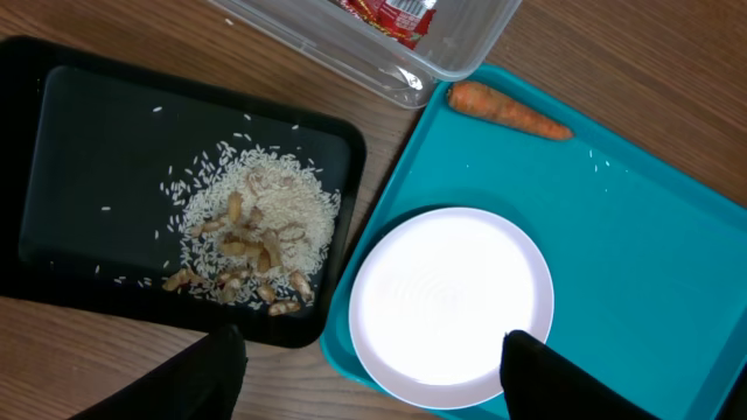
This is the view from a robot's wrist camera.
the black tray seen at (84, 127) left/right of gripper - left
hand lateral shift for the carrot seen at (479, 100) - 8.5 centimeters to the right
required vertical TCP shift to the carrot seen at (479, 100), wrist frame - 1.7 centimeters up
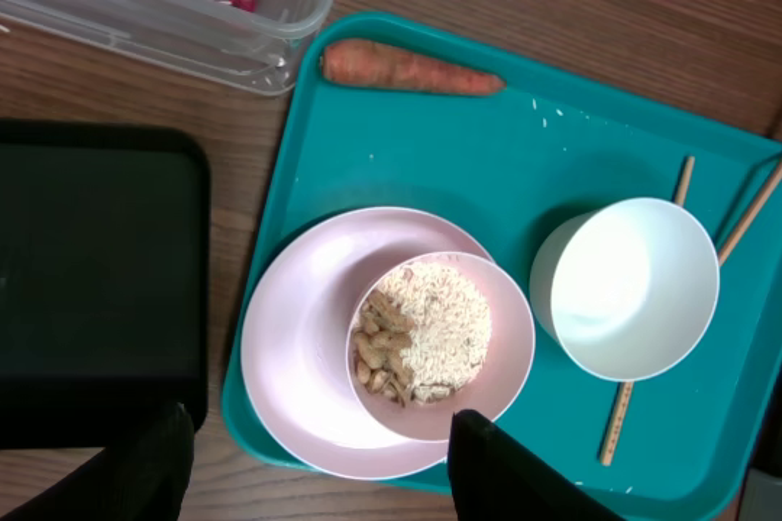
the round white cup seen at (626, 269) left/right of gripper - right
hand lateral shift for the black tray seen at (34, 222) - 17.9 centimeters to the left
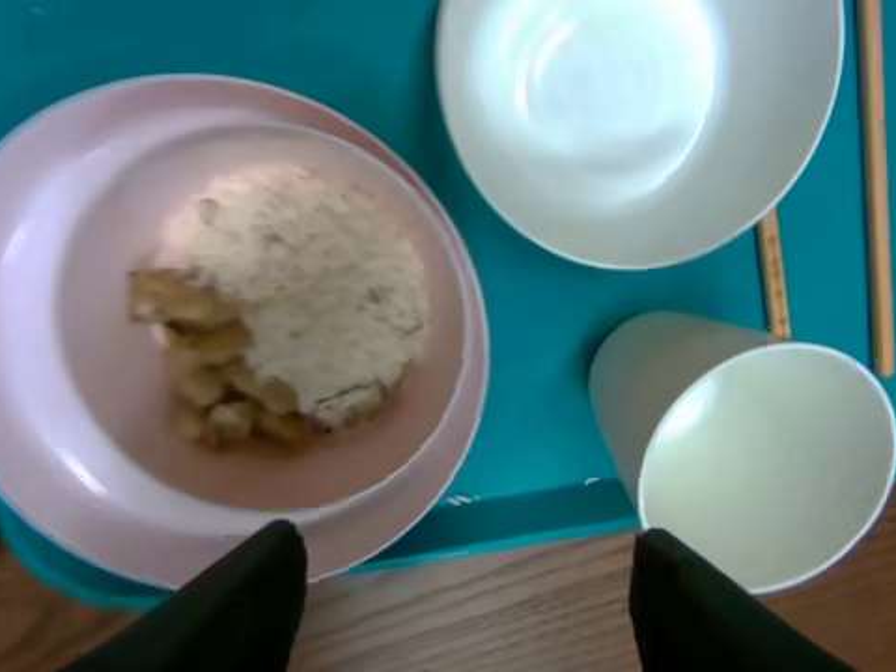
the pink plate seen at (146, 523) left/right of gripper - left
